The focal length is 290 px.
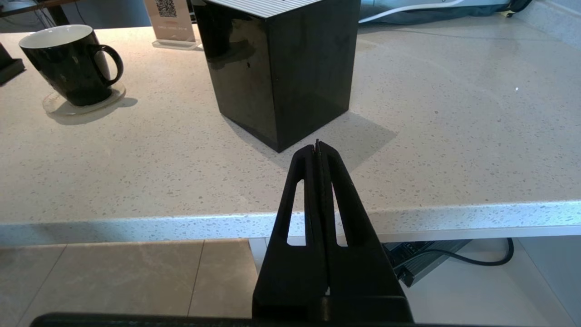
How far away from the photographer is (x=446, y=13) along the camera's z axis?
2.100 feet

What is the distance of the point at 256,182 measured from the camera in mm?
311

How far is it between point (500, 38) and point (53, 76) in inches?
29.70

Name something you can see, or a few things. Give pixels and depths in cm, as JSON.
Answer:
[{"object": "cup", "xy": [68, 61], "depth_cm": 38.8}]

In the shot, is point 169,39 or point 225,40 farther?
point 169,39

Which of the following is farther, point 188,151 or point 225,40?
point 188,151

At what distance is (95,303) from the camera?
107.6 cm

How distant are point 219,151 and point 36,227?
0.644 feet

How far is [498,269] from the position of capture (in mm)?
1102

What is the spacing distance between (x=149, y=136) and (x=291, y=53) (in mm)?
223

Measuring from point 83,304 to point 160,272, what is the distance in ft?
0.912

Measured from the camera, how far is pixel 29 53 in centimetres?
37.9

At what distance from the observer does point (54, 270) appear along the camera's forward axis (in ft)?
3.845

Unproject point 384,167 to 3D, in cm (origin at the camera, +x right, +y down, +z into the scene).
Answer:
(10.1, 0.2, 32.1)

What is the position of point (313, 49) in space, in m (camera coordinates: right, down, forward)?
(0.021, -0.116, 0.294)

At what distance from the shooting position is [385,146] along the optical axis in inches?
13.59

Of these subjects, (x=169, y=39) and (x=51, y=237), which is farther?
(x=169, y=39)

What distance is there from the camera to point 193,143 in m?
0.364
